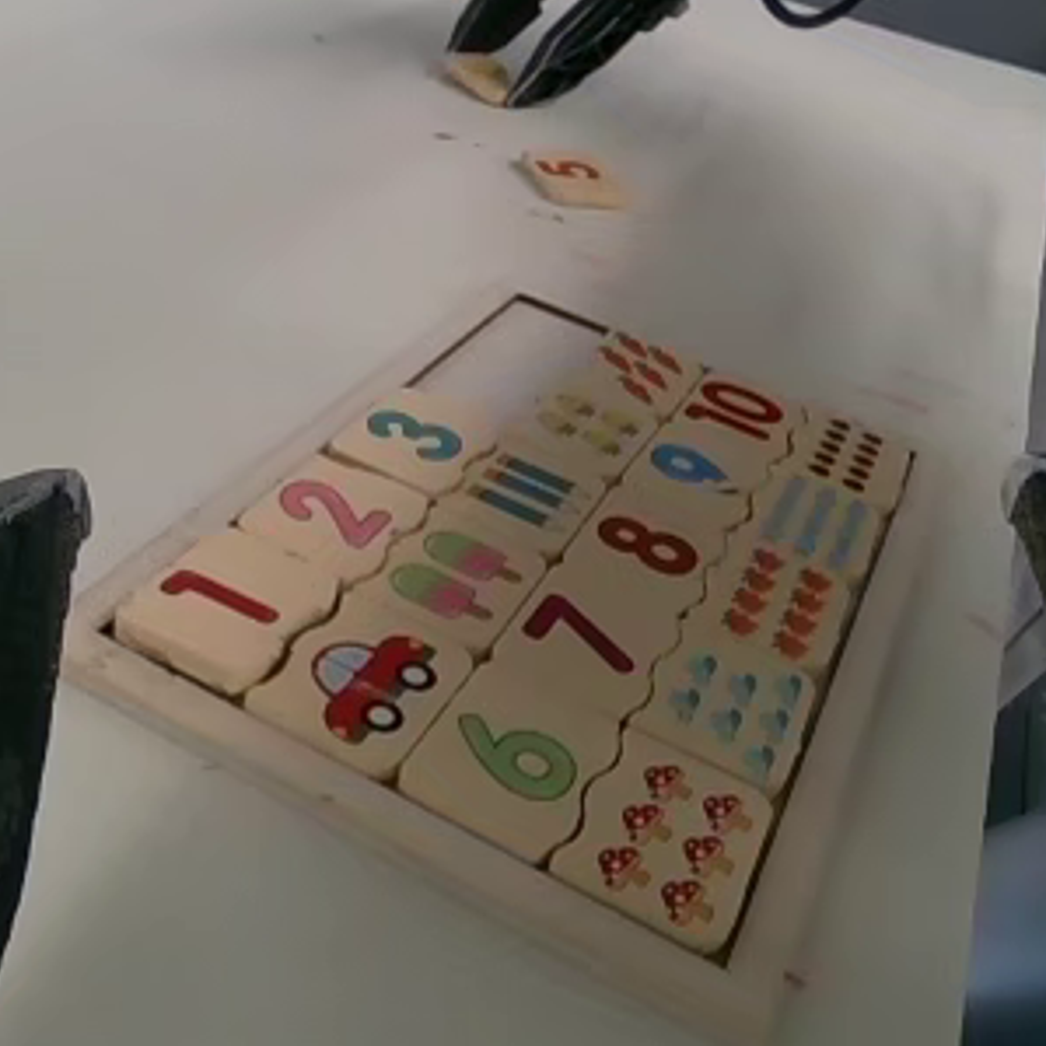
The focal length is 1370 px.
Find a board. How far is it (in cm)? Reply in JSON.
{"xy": [715, 960], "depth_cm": 19.8}
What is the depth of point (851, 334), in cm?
41.2
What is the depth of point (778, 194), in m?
0.507
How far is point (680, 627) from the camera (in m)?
0.262
